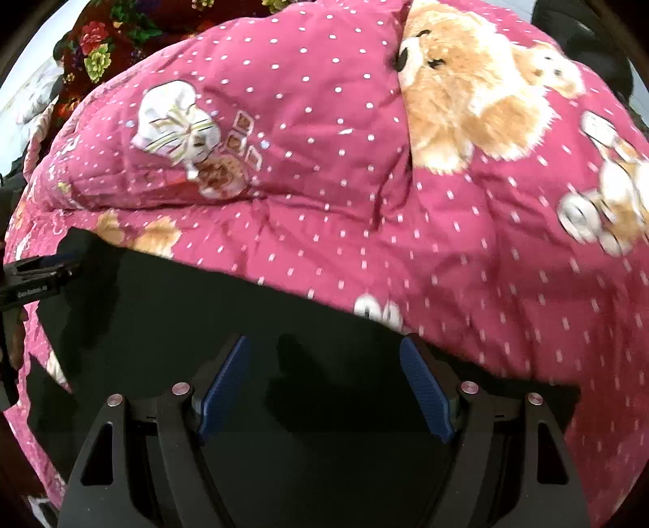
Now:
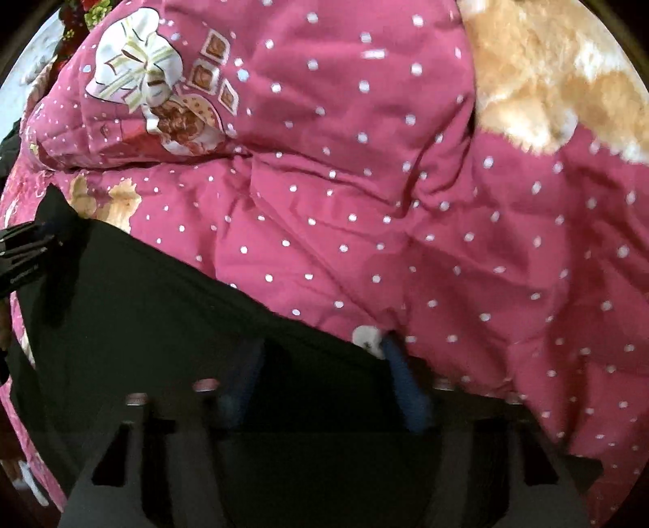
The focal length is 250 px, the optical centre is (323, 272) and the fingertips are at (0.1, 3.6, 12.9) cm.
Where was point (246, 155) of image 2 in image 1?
[263, 197]
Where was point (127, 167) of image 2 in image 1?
[161, 208]
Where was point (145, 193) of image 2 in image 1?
[184, 228]
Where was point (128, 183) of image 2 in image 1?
[166, 220]
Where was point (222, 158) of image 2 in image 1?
[244, 200]
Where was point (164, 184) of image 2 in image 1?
[201, 220]
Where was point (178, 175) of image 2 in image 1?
[210, 213]
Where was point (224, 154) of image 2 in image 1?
[245, 198]
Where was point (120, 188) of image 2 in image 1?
[159, 224]
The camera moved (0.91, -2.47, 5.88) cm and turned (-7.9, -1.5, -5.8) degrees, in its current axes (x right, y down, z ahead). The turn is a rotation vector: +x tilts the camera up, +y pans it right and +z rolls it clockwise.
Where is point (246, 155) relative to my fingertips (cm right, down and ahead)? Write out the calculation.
Same point in image 1: (263, 197)
Lens distortion: too large to triangulate
Depth by eye ≈ 13.6 cm
Right of the camera ≈ -4.7 cm
Down from the camera ≈ -7.1 cm
From the fingertips = (right, down, depth) - fingertips = (-4.7, -7.1, 13.6) - (0.1, 3.6, 12.9) = (-4.8, -10.7, 0.7) cm
Between the fingers? no
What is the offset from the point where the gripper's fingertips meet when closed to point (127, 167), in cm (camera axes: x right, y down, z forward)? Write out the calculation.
Same point in image 1: (161, 208)
Lens distortion: too large to triangulate
Depth by eye ≈ 14.1 cm
Right of the camera ≈ -15.7 cm
Down from the camera ≈ -8.4 cm
From the fingertips = (right, down, depth) - fingertips = (-15.7, -8.4, 14.1) - (0.1, 3.6, 12.9) = (-15.8, -12.0, 1.2) cm
Between the fingers? no
